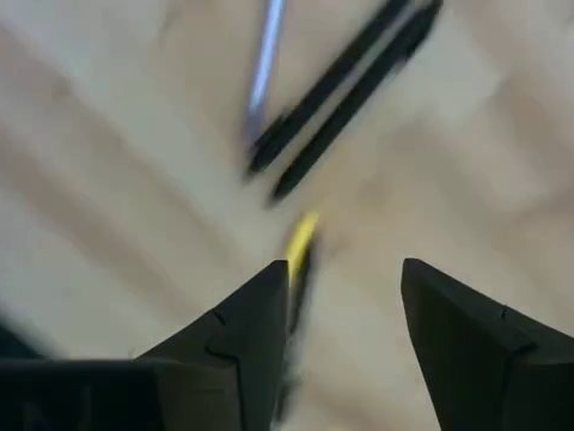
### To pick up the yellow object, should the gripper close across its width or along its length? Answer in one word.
Width

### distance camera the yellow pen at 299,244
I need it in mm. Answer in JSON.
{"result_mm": 226}

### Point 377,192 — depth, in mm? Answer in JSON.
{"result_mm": 219}

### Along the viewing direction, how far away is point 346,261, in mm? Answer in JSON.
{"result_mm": 232}

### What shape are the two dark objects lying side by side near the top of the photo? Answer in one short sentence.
They are long, thin and straight, like sticks.

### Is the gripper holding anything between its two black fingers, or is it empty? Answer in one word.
Empty

